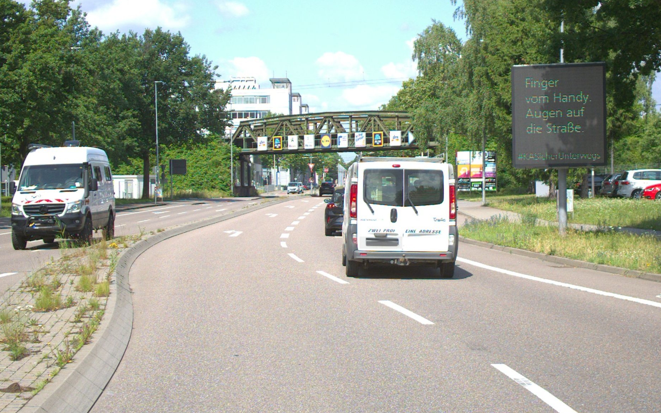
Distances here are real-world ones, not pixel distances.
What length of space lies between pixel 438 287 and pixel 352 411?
430 inches

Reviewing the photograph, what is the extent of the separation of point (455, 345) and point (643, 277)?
10.5 m

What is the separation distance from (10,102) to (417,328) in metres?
56.1

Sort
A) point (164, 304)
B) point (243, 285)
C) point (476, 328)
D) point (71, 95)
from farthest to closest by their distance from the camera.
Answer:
point (71, 95) > point (243, 285) > point (164, 304) > point (476, 328)

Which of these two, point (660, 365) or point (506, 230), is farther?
point (506, 230)

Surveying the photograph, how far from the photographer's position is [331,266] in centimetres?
2396

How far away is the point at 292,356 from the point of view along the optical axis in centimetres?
1105

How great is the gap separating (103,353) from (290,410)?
2.34 metres

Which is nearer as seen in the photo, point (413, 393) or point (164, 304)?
point (413, 393)

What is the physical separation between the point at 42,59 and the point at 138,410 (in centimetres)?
6094

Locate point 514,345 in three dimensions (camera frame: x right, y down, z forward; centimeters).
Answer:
(179, 135, 1185)

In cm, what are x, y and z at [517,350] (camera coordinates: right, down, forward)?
(177, 136, 1155)

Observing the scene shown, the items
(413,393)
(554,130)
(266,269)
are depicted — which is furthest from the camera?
(554,130)

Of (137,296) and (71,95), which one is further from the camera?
(71,95)

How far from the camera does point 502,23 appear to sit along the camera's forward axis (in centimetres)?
6759

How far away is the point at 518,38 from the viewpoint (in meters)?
64.7

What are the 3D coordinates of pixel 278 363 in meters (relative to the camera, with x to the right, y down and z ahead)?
(-0.44, 1.34, 10.50)

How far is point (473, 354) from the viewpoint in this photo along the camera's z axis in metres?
11.2

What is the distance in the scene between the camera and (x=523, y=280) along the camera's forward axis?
67.9ft

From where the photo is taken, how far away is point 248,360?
10.7m

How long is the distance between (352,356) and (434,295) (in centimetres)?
655

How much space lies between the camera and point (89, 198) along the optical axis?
1273 inches

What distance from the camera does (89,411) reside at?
315 inches
